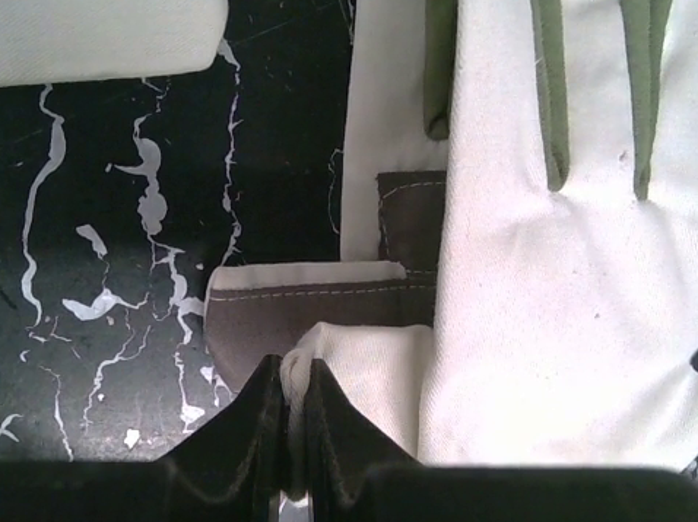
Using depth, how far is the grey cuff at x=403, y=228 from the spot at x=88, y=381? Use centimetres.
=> about 11.5 centimetres
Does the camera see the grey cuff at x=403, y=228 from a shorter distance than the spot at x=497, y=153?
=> no
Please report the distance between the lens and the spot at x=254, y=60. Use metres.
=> about 0.175 metres
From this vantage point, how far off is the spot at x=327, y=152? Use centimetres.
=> about 19.1 centimetres
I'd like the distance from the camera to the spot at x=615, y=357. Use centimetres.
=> about 18.4 centimetres
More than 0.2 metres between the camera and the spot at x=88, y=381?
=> no
